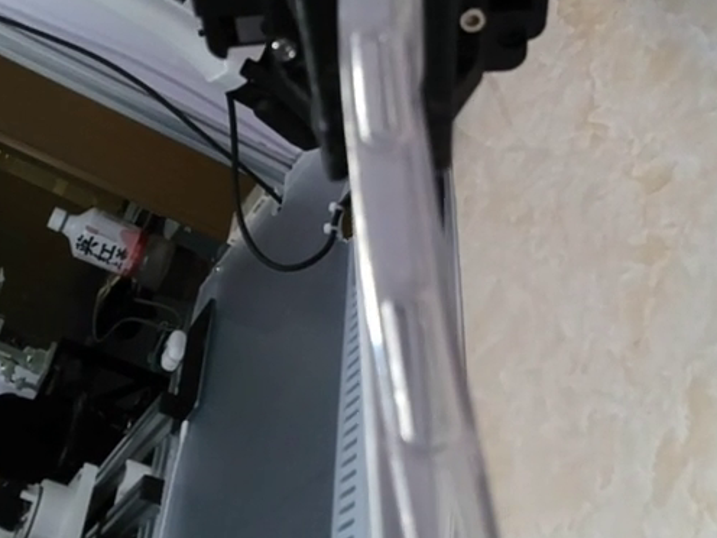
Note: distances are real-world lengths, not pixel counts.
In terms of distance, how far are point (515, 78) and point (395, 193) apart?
420mm

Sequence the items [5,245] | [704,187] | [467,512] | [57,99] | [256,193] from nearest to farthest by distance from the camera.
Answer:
[467,512] < [704,187] < [256,193] < [57,99] < [5,245]

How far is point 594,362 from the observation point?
313 mm

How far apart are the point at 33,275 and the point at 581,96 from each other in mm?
3965

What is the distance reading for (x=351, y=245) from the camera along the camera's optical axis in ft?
1.997

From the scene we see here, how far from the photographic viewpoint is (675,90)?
13.16 inches

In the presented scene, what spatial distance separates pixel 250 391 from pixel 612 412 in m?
0.449

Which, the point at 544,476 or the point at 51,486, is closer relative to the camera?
the point at 544,476

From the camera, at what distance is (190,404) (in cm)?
81.5

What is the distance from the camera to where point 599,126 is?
379 mm

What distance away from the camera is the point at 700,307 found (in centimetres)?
27.2

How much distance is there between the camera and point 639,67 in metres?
0.366

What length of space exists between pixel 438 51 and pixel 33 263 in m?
4.191

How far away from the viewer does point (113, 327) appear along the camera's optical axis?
3598 millimetres

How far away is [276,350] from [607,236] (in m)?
0.392

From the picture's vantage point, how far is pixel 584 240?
353 mm

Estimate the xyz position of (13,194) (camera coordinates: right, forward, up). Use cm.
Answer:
(-206.2, 417.7, 44.1)

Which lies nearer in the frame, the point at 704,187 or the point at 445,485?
the point at 445,485

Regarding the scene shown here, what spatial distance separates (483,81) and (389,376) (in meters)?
0.472

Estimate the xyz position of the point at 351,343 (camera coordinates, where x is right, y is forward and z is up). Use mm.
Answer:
(-5, 531, -54)

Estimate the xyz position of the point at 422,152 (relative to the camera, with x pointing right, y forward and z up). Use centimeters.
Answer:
(0.9, 9.8, 1.6)

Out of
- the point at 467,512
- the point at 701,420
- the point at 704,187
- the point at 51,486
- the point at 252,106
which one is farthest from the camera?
the point at 51,486

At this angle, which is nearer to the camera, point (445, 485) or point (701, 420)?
point (445, 485)
